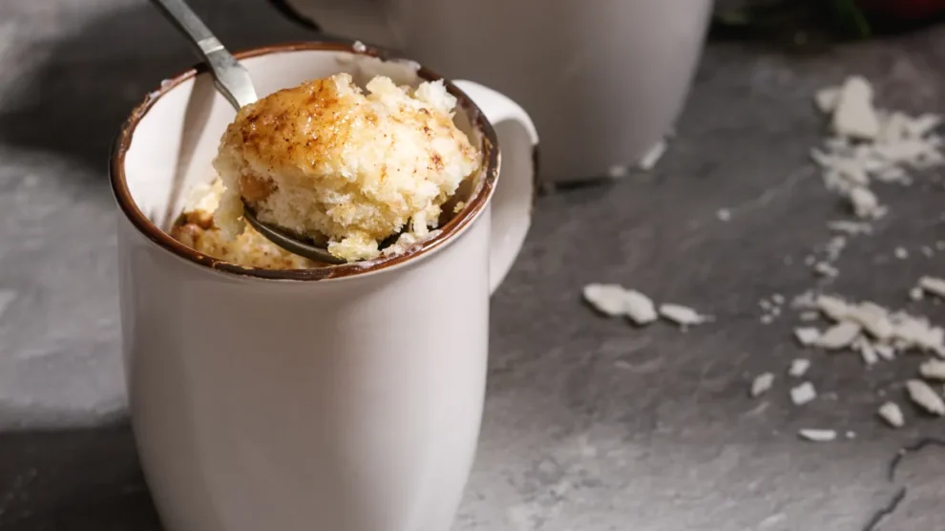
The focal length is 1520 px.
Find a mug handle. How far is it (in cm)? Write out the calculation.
Pixel: (509, 176)
Opposite edges: (501, 283), (505, 95)
Size in the image = √((505 − 501)² + (283 − 95)²) = 188 px
Physical size ≈ 4.6 cm
Depth = focal length × physical size ÷ size in the image = 1520 × 4.6 ÷ 188 = 37.2 cm
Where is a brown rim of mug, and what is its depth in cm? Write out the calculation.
Pixel: (326, 270)
Opposite edges: (109, 179), (495, 167)
Size in the image = √((495 − 109)² + (179 − 167)²) = 386 px
Physical size ≈ 8.0 cm
Depth = focal length × physical size ÷ size in the image = 1520 × 8.0 ÷ 386 = 31.5 cm
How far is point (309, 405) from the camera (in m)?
0.316
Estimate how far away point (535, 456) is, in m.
0.400
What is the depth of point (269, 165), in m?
0.313
